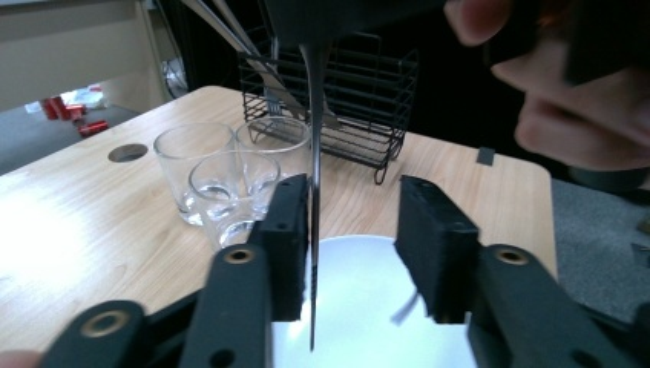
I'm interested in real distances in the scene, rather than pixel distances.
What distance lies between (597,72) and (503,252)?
2.44 inches

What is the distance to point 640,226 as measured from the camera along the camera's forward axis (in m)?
1.374

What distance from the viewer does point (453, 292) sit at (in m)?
0.076

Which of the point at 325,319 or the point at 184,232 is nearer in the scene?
the point at 325,319

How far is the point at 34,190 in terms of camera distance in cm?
38.0

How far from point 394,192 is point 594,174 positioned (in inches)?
10.74

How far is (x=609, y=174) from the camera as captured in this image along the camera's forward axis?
4.81 inches

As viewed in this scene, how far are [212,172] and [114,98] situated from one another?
2.268 meters

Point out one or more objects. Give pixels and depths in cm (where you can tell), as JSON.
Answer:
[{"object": "knife", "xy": [315, 154]}, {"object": "plate", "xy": [368, 292], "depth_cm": 27.7}]

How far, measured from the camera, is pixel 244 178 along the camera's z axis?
31.3 cm

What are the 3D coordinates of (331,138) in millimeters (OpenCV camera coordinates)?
(11, -65, 484)

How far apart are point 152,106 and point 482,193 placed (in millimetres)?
2045

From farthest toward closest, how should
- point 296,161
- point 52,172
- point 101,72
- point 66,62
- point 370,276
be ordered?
point 101,72, point 66,62, point 52,172, point 296,161, point 370,276

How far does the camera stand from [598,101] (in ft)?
0.349

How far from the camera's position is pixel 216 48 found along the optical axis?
149.9cm

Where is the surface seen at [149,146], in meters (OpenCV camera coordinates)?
(-0.246, -0.052, 0.466)

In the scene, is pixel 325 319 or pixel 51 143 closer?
pixel 325 319

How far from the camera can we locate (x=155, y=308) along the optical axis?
0.264 meters
